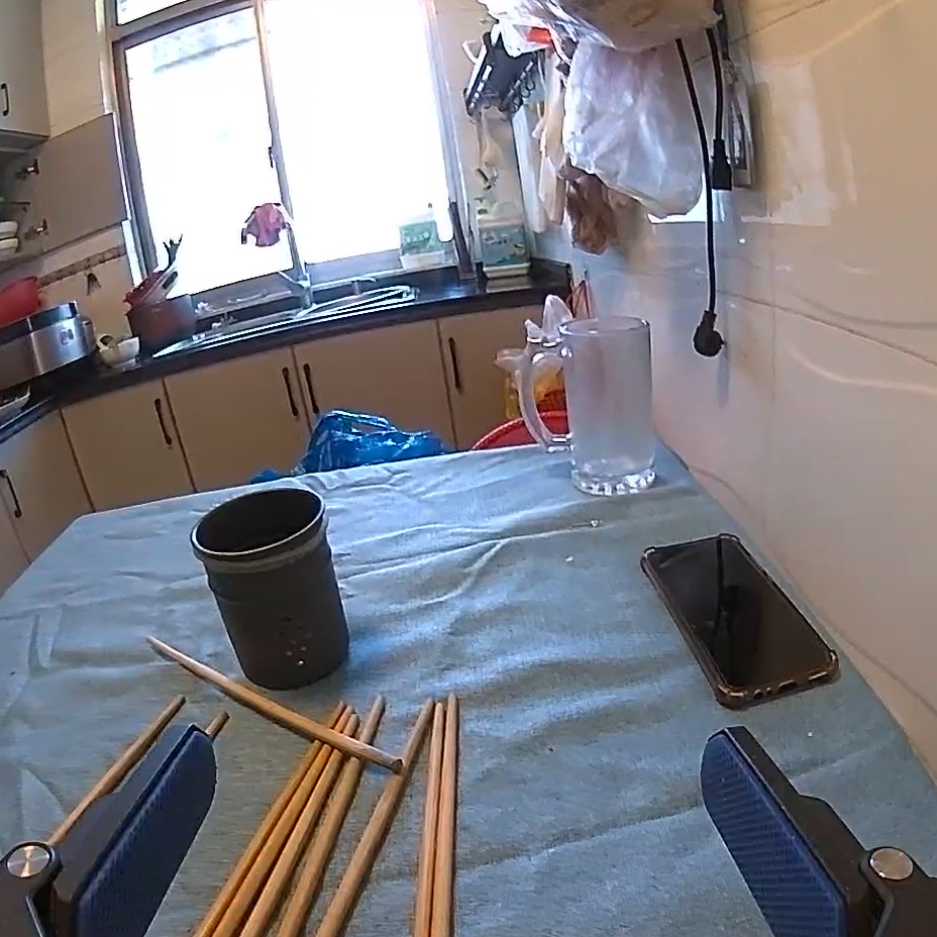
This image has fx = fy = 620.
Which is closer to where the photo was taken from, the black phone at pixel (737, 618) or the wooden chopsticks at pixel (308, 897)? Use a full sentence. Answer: In the comparison between the black phone at pixel (737, 618) and the wooden chopsticks at pixel (308, 897), the closer to the camera is the wooden chopsticks.
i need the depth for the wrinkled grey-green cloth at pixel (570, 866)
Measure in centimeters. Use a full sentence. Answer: From where the picture was taken, the wrinkled grey-green cloth at pixel (570, 866) is about 23.9 cm away.
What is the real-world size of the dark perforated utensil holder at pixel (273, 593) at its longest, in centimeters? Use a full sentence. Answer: In the real world, the longest dimension of the dark perforated utensil holder at pixel (273, 593) is about 12.7 cm.
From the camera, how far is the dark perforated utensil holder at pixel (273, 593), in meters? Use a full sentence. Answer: The camera sees the dark perforated utensil holder at pixel (273, 593) at a depth of 0.332 m.
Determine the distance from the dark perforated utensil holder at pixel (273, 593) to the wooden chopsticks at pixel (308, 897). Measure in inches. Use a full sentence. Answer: The real-world distance between the dark perforated utensil holder at pixel (273, 593) and the wooden chopsticks at pixel (308, 897) is approximately 6.5 in.
